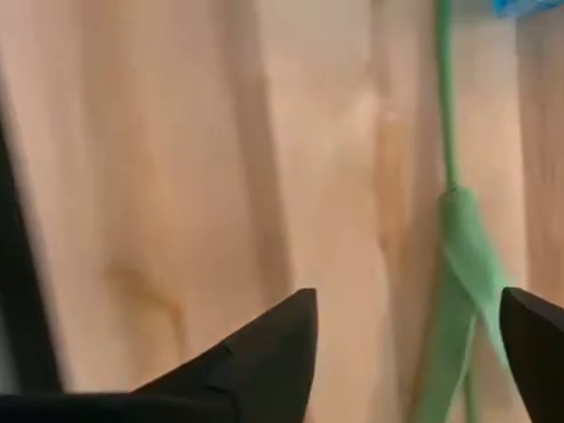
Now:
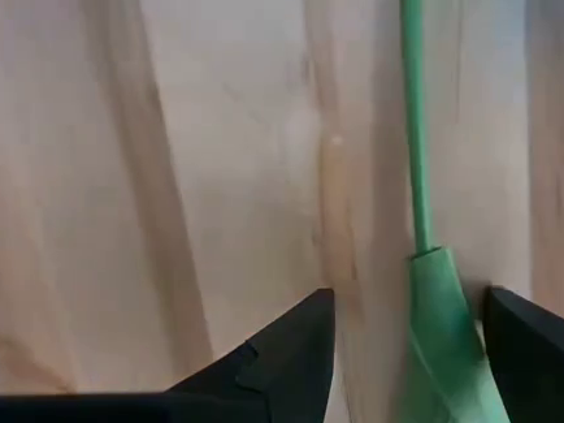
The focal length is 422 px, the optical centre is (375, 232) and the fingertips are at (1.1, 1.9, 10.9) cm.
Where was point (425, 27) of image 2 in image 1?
[452, 40]
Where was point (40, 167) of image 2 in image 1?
[172, 137]
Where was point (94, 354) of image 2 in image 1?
[200, 286]
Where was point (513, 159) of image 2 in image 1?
[511, 141]
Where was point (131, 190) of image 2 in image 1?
[240, 156]
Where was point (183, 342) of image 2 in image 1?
[269, 276]
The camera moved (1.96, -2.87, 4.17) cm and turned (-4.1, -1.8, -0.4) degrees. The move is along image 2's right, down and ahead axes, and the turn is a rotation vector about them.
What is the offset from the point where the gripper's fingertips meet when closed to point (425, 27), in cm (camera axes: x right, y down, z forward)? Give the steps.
Same point in image 1: (452, 40)
Lens distortion: small
Corrected for the turn = (452, 40) rotated by (4.1, 1.8, 0.4) degrees = (470, 1)
Shift in x = 470 - 425 = 45 px
Pixels from centre = 470 - 375 = 95 px
Depth = (focal length * move right - pixels from centre * move ahead) / shift = (422 * 1.96 - 95 * 4.17) / 45 = (827.12 - 396.15) / 45 = 430.97 / 45 = 9.6 cm
Right of the camera = (x - centre x) * depth / focal length = (425 - 375) * 9.6 / 422 = 1.1 cm
Down from the camera = (y - centre y) * depth / focal length = (27 - 232) * 9.6 / 422 = -4.7 cm
Offset = (right, down, depth) - fingertips = (1.1, -4.7, 9.6) - (1.1, 1.9, 10.9) = (0.0, -6.6, -1.3) cm
Between the fingers? no
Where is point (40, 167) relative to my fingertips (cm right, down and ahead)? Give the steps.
Same point in image 1: (172, 137)
Lens distortion: small
Corrected for the turn = (172, 137) rotated by (4.1, 1.8, 0.4) degrees = (185, 105)
Shift in x = 185 - 40 = 145 px
Pixels from centre = 185 - 375 = -190 px
Depth = (focal length * move right - pixels from centre * move ahead) / shift = (422 * 1.96 - (-190) * 4.17) / 145 = (827.12 - (-792.3)) / 145 = 1619.42 / 145 = 11.2 cm
Right of the camera = (x - centre x) * depth / focal length = (40 - 375) * 11.2 / 422 = -8.9 cm
Down from the camera = (y - centre y) * depth / focal length = (167 - 232) * 11.2 / 422 = -1.7 cm
Offset = (right, down, depth) - fingertips = (-8.9, -1.7, 11.2) - (1.1, 1.9, 10.9) = (-10.0, -3.6, 0.3) cm
Between the fingers? no
